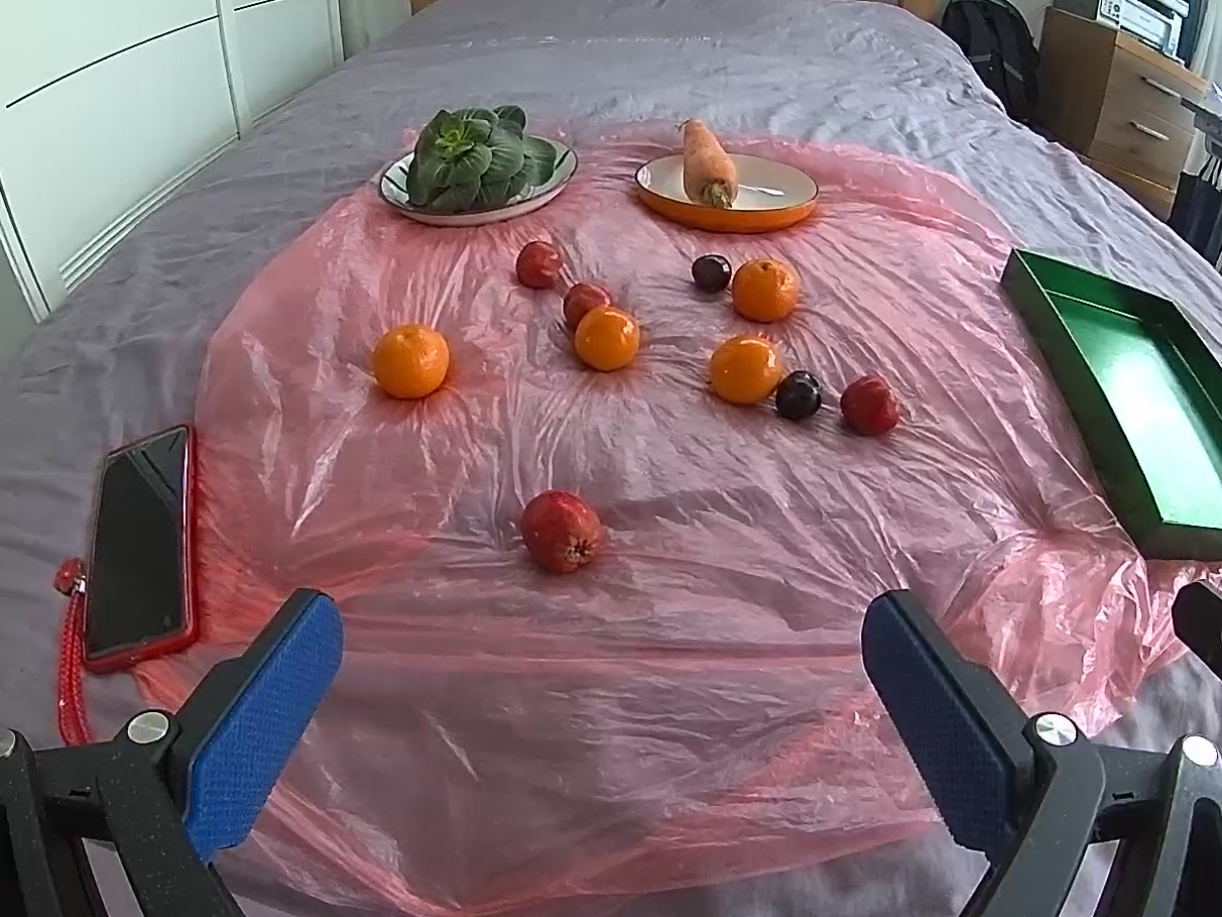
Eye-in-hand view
Is the red apple at pixel (562, 529)'s width under 0.017 m? No.
From this vantage point, how far off is the red case at pixel (187, 634)? Roughly is fine. Reply in plain English. The depth is 0.23 m.
Let me know the depth of the red apple at pixel (562, 529). Roughly is fine. Reply in plain English. Close to 0.26 m.
